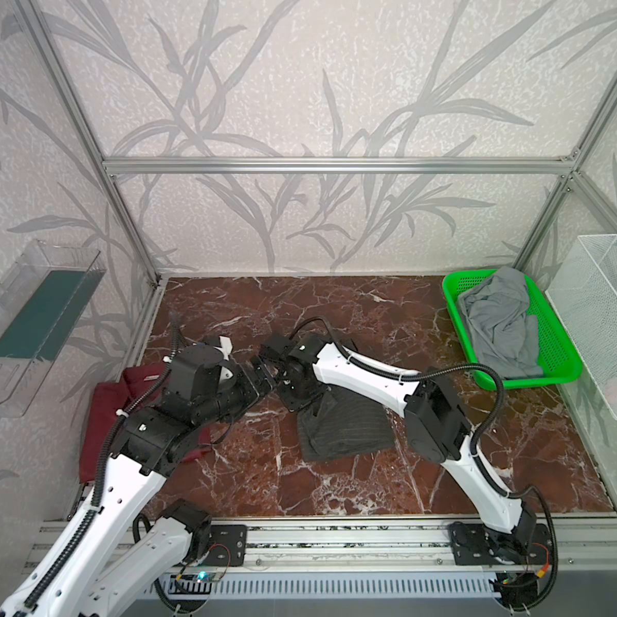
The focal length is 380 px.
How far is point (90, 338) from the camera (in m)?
0.968
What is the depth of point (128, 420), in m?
0.503
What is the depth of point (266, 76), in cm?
83.5
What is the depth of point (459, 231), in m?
1.168
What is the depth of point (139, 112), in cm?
88.7
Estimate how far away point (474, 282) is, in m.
1.153
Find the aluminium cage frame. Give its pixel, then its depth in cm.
(109, 168), 96.3 cm
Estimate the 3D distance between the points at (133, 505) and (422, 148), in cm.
95.9
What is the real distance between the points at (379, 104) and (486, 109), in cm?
25.2
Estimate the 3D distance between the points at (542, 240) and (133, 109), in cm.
116.7
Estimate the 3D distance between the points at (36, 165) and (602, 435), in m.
1.406
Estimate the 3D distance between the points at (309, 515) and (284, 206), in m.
0.796
